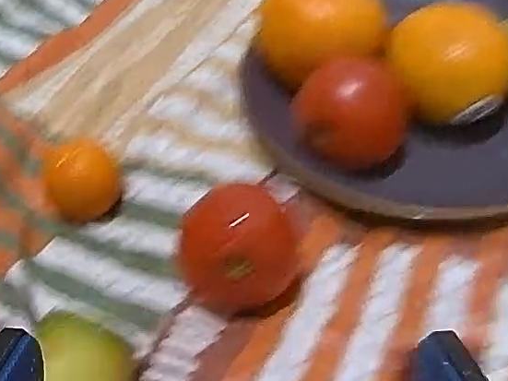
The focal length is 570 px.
I'm curious how wide the small orange seen at (80, 172) is. Round it. Tell me briefly.
Looks like 3 cm.

Give the depth of the small orange seen at (80, 172) relative to the camera. Round it. Tell me briefly.
Depth: 25 cm.

